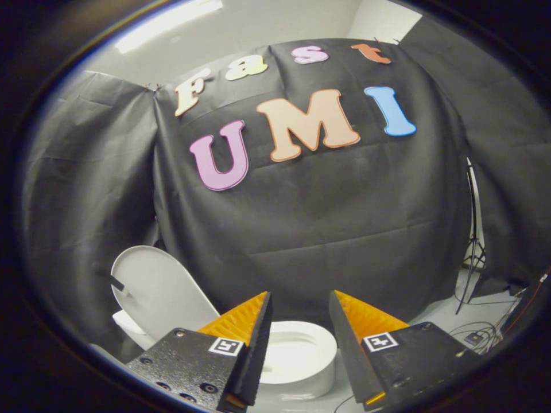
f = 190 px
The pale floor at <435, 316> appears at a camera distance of 47cm.
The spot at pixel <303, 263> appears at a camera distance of 65cm.
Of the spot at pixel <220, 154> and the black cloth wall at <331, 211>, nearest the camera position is the black cloth wall at <331, 211>.
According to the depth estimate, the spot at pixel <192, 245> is 78cm from the camera.
